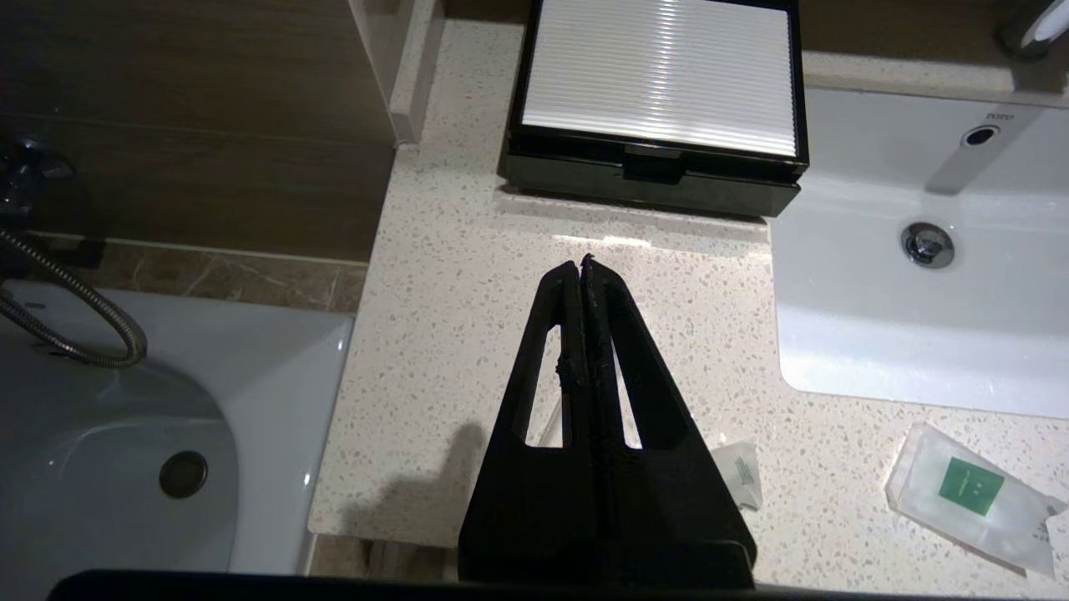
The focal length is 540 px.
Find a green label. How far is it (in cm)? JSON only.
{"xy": [970, 482], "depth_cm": 33.9}
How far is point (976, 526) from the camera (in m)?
0.334
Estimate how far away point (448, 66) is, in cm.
49.2
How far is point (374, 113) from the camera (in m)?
0.420
